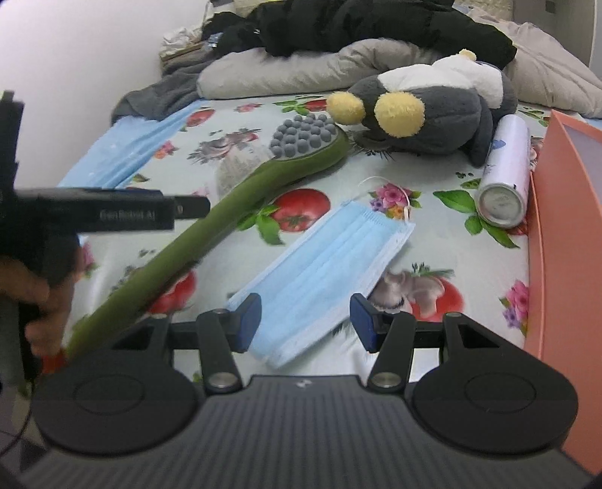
Query: what is distance between the surface at (324, 208) and the surface at (131, 227)
A: 691 mm
B: 209 mm
C: 380 mm
Result: B
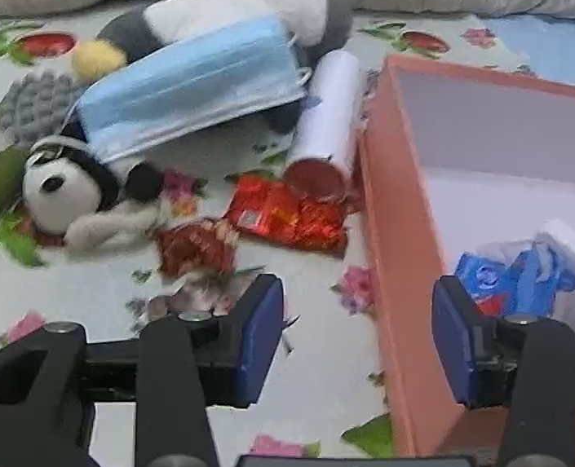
Query: what is distance between the surface at (171, 396) and the surface at (10, 363)
A: 56 mm
B: 29 mm
Result: B
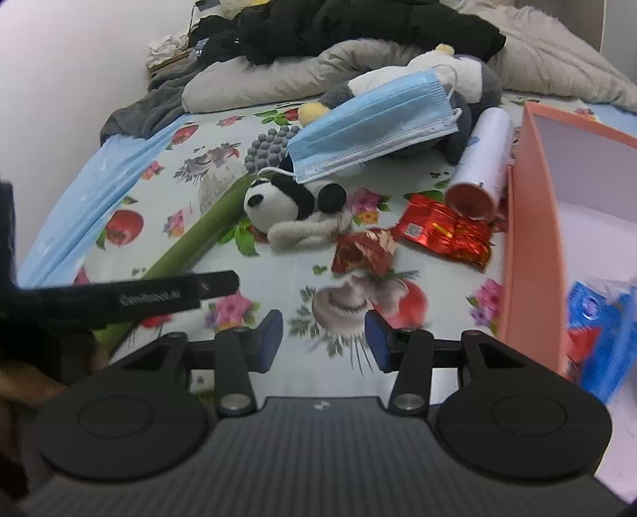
Query: what is distance between the surface at (305, 89) and the surface at (296, 171)
A: 178 mm
B: 313 mm
Result: B
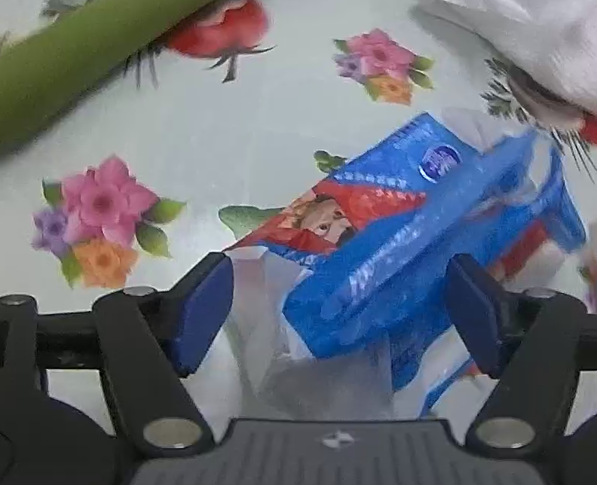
Query: what is distance between the surface at (595, 141) and the surface at (22, 326)
A: 174 mm
B: 330 mm
Result: B
